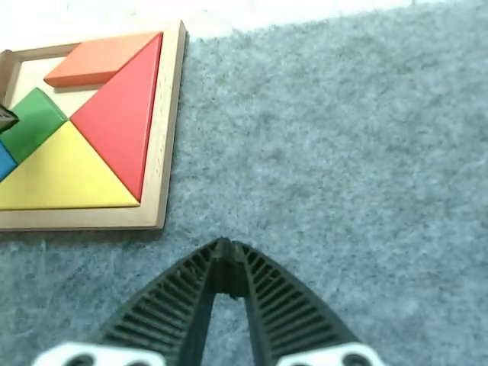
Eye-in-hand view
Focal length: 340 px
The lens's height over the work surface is 15.3cm.
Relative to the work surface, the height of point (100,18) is 0.0cm.
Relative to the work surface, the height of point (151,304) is 6.2cm.
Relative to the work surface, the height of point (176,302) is 6.0cm.
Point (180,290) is 5.7cm above the work surface.
